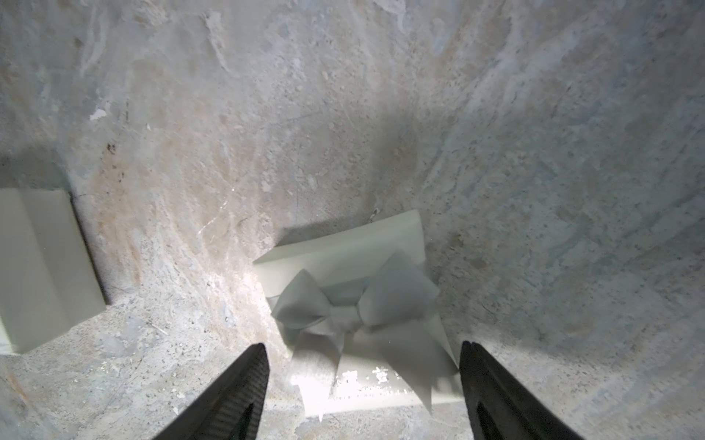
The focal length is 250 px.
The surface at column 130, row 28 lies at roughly 119 mm from the camera.
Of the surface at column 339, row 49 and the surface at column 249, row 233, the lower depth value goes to the surface at column 339, row 49.
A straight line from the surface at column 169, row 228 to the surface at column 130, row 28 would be 92 mm long.
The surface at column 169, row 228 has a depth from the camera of 134 mm.
